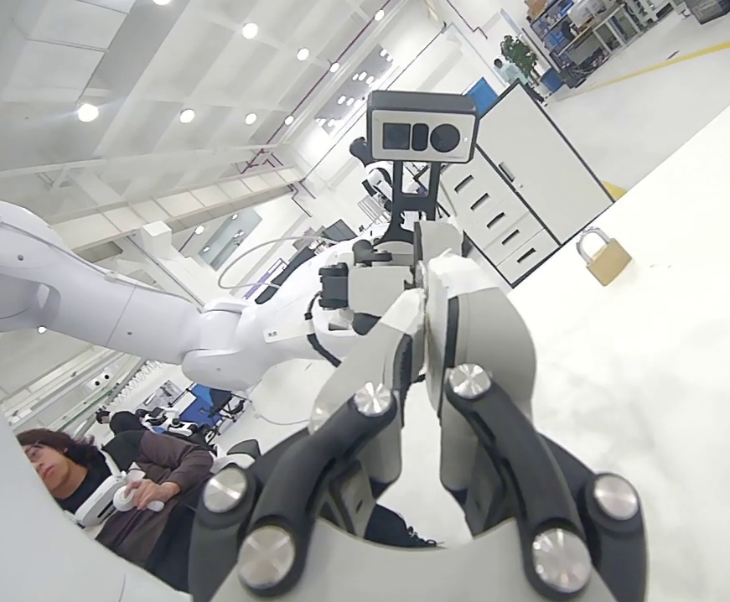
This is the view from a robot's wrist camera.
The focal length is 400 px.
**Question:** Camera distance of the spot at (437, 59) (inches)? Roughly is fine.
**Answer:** 238 inches, roughly.

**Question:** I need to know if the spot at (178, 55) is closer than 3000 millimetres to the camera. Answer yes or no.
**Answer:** No.

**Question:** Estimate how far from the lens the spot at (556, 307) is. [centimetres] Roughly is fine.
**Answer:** Depth: 47 centimetres.

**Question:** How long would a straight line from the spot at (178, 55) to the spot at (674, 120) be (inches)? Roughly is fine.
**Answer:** roughly 181 inches

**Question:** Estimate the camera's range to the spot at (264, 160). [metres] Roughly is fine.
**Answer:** Looks like 6.43 metres.

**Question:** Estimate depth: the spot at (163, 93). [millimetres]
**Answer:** Estimated at 4398 millimetres.

